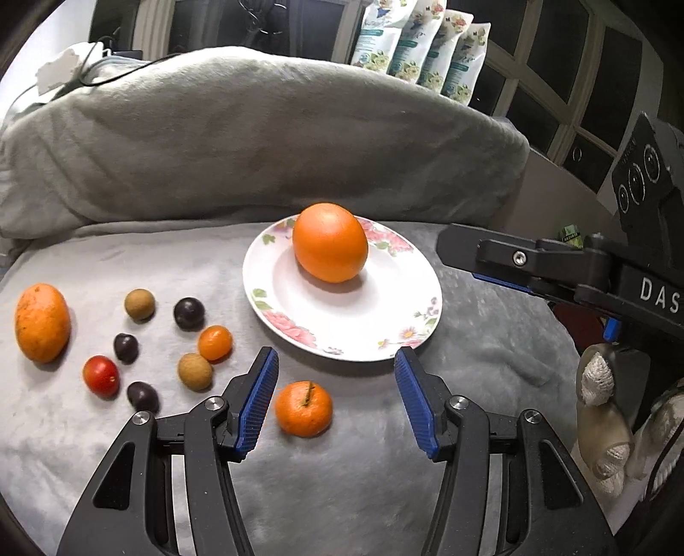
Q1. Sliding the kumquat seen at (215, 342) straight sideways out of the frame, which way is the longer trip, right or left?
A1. right

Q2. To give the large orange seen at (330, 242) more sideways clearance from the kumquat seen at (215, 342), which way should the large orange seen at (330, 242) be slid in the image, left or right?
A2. right

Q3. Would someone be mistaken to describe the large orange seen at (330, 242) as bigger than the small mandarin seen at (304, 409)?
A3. no

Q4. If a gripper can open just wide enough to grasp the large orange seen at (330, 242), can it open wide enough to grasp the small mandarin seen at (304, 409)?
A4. yes

